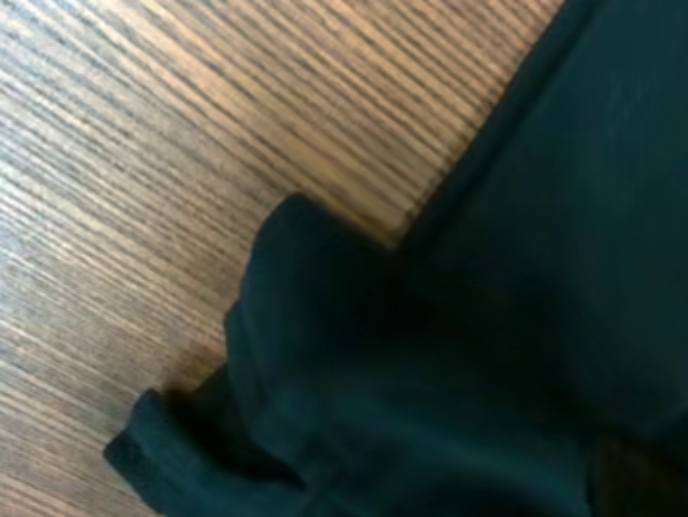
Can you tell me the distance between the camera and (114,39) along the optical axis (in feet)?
0.393

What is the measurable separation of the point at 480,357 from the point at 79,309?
9.4cm

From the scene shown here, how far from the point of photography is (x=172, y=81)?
12.4 cm

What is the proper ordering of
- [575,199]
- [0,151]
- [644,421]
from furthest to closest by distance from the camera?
[644,421], [575,199], [0,151]

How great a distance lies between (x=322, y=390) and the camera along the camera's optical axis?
0.142 meters

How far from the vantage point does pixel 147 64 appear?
0.402 ft

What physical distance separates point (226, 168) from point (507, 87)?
2.46 inches

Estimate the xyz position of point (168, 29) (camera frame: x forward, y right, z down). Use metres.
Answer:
(0.121, -0.035, -0.046)

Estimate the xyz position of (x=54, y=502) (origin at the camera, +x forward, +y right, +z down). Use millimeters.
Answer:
(150, -71, 60)

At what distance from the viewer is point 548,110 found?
139 mm

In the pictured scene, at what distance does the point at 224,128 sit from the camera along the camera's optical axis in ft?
0.422

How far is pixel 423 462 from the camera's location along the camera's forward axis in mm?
155

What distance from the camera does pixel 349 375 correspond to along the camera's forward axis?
14.2 centimetres

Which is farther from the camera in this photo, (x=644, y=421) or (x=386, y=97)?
(x=644, y=421)

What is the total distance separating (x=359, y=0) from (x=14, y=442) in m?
0.127

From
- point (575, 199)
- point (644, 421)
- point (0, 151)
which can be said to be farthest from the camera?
point (644, 421)

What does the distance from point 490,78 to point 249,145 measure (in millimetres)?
53

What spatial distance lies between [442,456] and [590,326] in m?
0.048

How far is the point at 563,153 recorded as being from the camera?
0.467ft

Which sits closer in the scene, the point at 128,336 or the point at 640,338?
the point at 128,336

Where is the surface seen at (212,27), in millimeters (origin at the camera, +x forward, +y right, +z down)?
(122, -26, -46)

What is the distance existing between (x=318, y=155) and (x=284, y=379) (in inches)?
1.97
